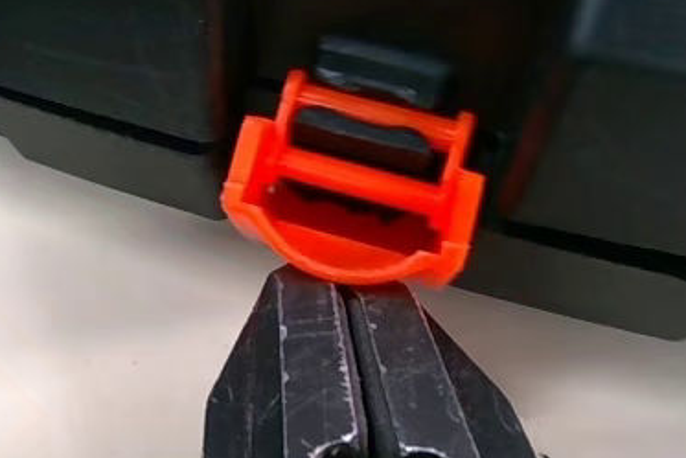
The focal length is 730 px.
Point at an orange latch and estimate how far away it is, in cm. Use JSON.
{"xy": [352, 181], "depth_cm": 8.1}
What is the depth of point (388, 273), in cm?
8.2
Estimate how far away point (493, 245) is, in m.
0.094
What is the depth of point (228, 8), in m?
0.077
